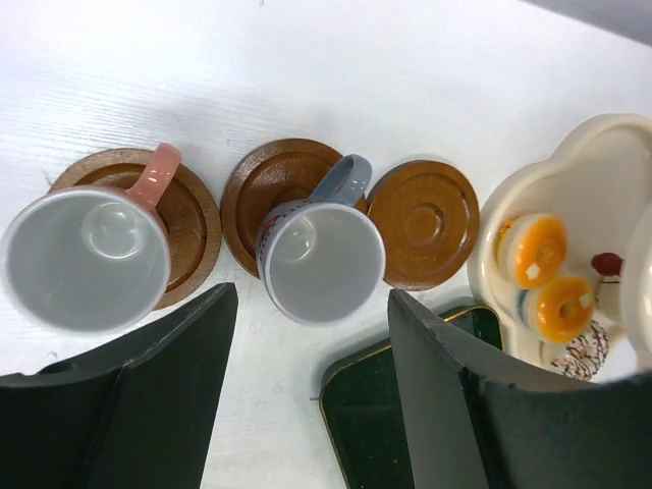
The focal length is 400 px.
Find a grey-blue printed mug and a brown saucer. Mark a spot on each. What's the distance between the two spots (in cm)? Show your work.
Grey-blue printed mug: pixel (320, 250), depth ≈ 28.7 cm
Brown saucer: pixel (281, 170), depth ≈ 28.2 cm
Offset across the image ≈ 6.2 cm
Depth offset = 28.7 - 28.2 = 0.5 cm
Distance = sqrt(offset across the image^2 + depth offset^2) = sqrt(6.2^2 + 0.5^2) = 6.2 cm
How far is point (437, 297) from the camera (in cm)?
36.3
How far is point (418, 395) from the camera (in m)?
0.10
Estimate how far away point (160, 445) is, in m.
0.08
